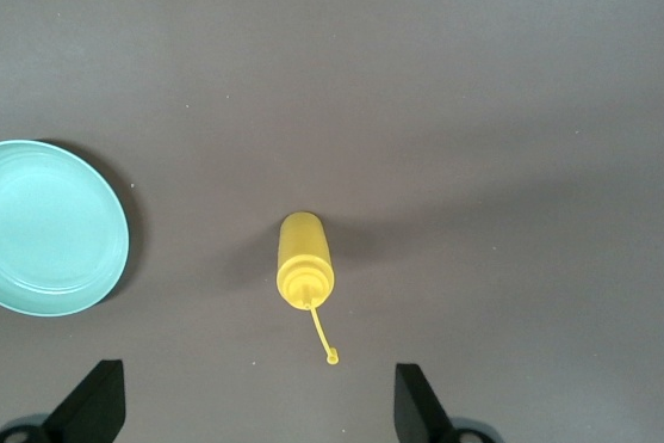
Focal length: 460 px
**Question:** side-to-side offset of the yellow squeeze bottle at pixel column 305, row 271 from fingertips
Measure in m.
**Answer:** 0.023 metres to the right.

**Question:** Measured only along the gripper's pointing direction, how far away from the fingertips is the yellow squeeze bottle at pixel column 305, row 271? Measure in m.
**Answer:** About 0.208 metres.

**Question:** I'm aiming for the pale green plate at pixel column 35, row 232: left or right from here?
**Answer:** Left.

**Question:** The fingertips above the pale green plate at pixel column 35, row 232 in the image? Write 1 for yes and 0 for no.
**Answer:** 0.

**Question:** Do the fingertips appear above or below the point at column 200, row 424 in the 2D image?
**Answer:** Above.

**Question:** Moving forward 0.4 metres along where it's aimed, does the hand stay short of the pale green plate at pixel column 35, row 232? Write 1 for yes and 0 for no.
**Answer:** 0

